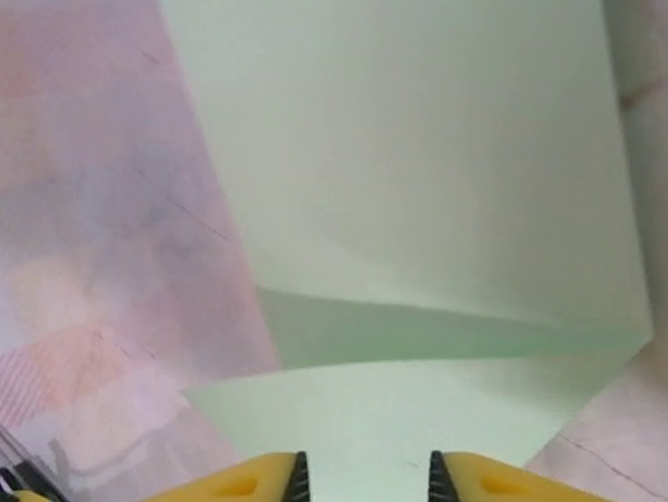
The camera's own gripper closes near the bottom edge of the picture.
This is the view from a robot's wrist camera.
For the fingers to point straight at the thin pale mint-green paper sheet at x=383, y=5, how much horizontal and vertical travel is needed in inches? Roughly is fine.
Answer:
You'd go 0 inches to the right and 2 inches up.
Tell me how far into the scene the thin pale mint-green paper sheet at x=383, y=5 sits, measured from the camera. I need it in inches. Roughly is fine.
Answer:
Approximately 4 inches.
